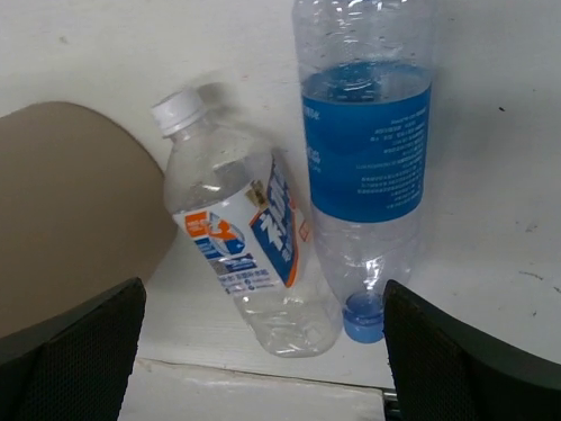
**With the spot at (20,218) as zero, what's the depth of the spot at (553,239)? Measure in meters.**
0.047m

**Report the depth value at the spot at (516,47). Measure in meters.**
0.221m

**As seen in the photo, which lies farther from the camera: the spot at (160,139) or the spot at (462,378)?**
the spot at (160,139)

